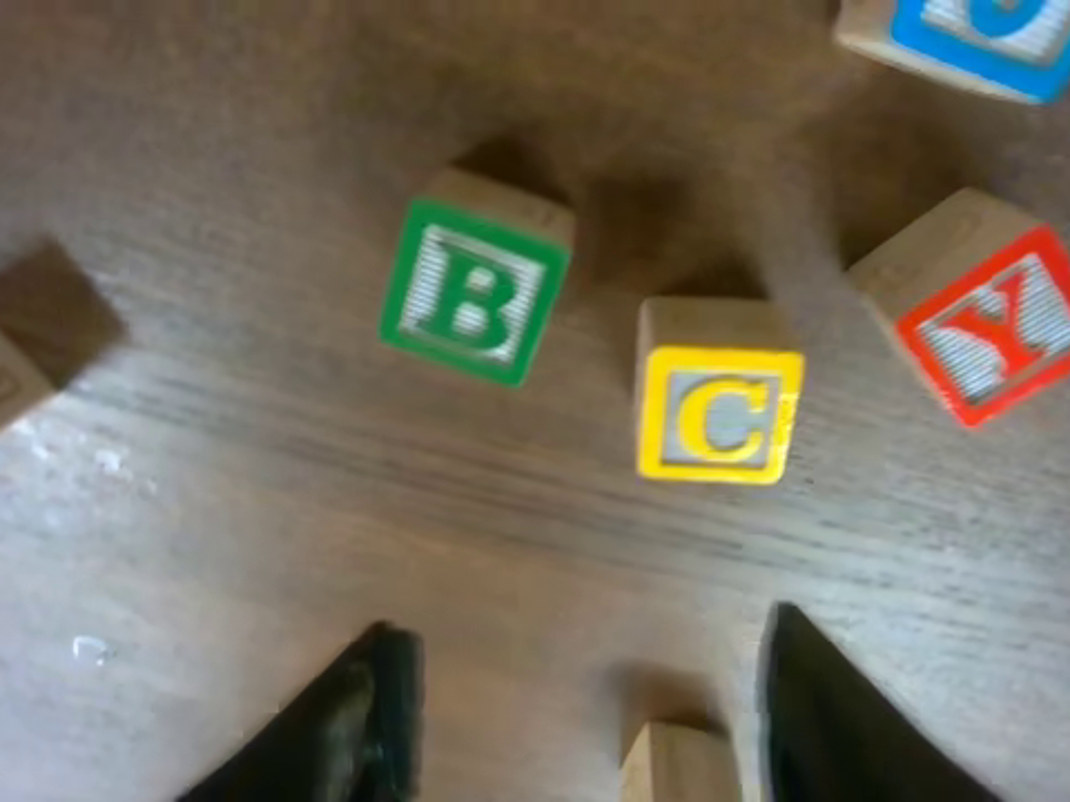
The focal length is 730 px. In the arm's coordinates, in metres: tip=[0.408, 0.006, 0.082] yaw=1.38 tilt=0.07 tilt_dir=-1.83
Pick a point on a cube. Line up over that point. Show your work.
Cube: at (721, 357)
Where the gripper would land: (587, 379)
Error right in the picture ≈ 0.026 m
Error up in the picture ≈ 0.019 m
Picture right, in the arm's axes = (cos(yaw), sin(yaw)) = (cos(1.38), sin(1.38)) = (0.190, 0.982)
Picture up, in the arm's axes = (-sin(yaw), cos(yaw)) = (-0.982, 0.190)
Move = error right × picture right + error up × picture up = 0.026 × (0.190, 0.982) + 0.019 × (-0.982, 0.190) = (-0.014, 0.029) m
New position = tip + move = (0.408, 0.006) + (-0.014, 0.029) = (0.394, 0.035) m
Distance to move = √((-0.014)² + 0.029²) = 0.032 m
Lined up to begin with (within 0.02 m)? 0.032 ≥ 0.02, so no
